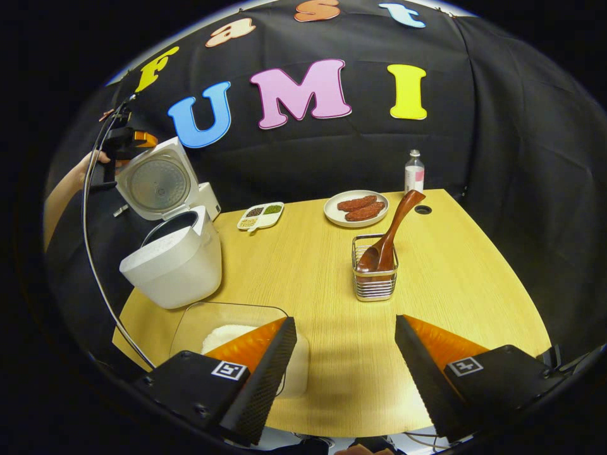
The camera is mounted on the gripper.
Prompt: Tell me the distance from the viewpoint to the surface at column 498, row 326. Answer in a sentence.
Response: The distance from the camera to the surface at column 498, row 326 is 0.193 m.

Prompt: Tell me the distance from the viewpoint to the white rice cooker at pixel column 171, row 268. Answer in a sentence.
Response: The distance from the camera to the white rice cooker at pixel column 171, row 268 is 0.333 m.

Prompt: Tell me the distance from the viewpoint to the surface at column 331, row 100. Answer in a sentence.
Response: The distance from the camera to the surface at column 331, row 100 is 0.619 m.

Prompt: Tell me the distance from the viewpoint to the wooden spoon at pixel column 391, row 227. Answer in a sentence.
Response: The distance from the camera to the wooden spoon at pixel column 391, row 227 is 0.325 m.

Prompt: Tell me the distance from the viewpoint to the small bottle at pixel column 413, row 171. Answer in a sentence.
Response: The distance from the camera to the small bottle at pixel column 413, row 171 is 0.532 m.

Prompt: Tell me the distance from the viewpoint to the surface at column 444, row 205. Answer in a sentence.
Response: The distance from the camera to the surface at column 444, row 205 is 0.557 m.

